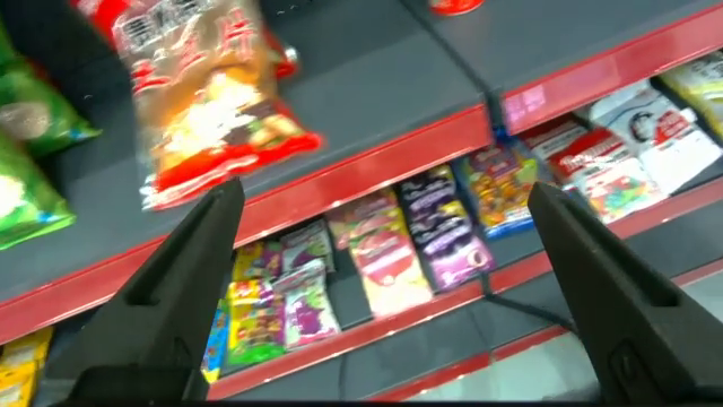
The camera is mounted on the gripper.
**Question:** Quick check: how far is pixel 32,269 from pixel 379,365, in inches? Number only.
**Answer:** 31.5

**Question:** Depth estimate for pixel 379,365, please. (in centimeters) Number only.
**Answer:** 99.1

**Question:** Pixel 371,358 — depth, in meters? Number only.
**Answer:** 1.003

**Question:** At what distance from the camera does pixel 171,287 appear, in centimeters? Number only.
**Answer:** 8.3

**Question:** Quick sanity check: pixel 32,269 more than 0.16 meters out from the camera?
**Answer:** yes

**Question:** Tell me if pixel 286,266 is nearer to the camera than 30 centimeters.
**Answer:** no

